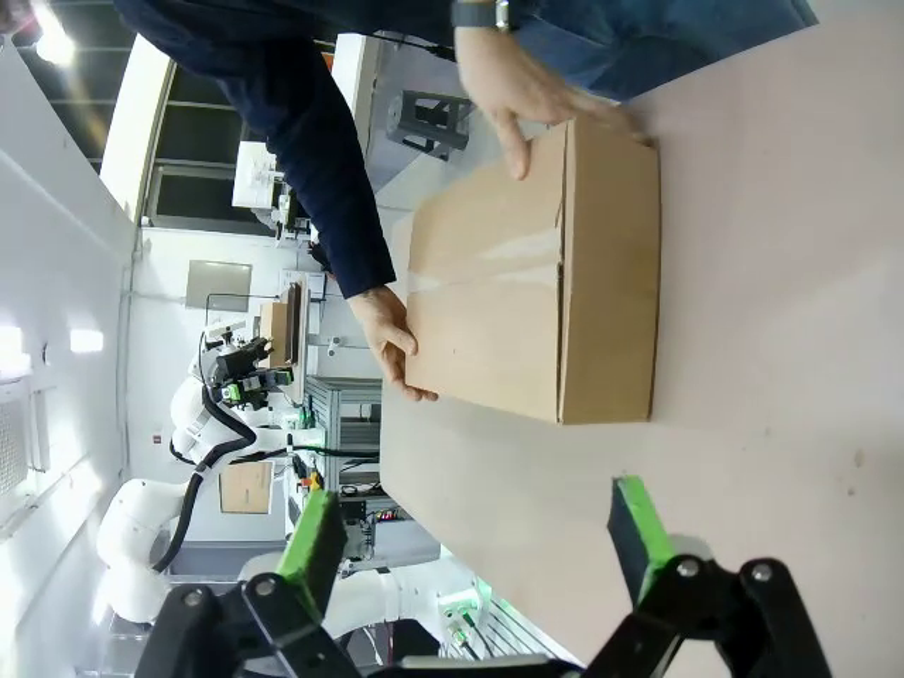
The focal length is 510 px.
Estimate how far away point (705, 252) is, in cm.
37.5
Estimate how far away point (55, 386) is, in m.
2.895
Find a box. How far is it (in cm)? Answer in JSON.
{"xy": [545, 298], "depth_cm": 38.9}
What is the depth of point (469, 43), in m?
0.387
